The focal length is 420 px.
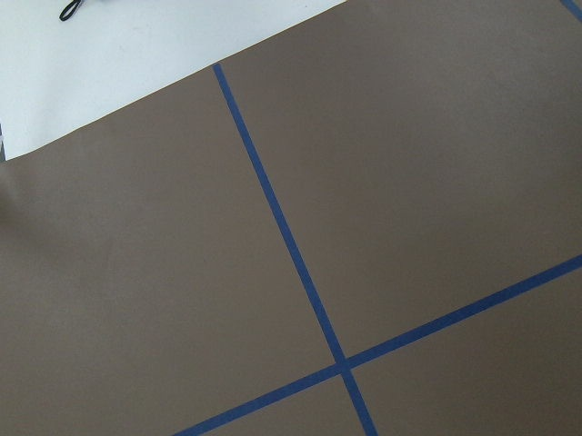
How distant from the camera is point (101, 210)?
0.506m

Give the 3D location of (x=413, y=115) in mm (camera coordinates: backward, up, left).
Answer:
(-469, 116, -135)

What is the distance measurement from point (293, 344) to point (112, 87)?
535 mm

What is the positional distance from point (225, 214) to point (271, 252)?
0.071m

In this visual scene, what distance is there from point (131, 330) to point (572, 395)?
419 mm

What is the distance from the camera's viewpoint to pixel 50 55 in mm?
751

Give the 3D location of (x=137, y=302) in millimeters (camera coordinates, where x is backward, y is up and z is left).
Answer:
(-458, -89, 166)

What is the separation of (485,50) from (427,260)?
25.6 centimetres

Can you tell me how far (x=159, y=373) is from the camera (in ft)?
1.404

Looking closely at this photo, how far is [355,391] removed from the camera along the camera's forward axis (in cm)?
38.9

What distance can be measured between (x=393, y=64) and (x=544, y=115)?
171 millimetres

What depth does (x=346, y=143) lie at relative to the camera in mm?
473

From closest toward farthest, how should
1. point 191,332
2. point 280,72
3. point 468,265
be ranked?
point 468,265
point 191,332
point 280,72

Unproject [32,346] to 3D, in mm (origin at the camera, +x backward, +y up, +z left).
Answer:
(-465, -139, 286)

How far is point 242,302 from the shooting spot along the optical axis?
0.436m

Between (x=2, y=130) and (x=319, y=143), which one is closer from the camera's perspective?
(x=319, y=143)

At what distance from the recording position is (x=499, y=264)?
1.315ft

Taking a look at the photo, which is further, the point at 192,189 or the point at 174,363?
the point at 192,189

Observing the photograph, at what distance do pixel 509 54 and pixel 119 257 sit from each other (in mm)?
495

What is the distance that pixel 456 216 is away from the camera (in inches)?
16.67

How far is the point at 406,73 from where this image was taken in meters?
0.489

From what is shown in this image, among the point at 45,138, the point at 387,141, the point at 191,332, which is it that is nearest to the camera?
the point at 191,332

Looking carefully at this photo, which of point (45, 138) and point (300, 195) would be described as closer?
point (300, 195)
